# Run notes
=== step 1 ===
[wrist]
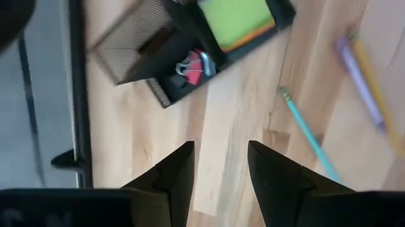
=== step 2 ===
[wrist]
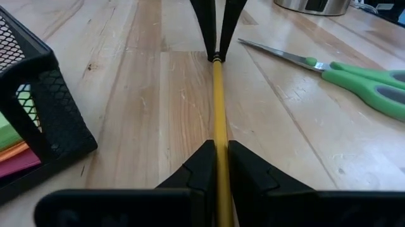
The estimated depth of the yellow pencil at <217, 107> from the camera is 10.7 centimeters.
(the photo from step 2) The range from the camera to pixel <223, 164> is 8.4 centimeters.
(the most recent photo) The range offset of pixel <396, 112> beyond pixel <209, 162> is 4.8 centimeters.
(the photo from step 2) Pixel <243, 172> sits 6.6 centimeters from the camera.
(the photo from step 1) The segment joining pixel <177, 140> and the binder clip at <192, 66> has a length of 13.0 centimeters.
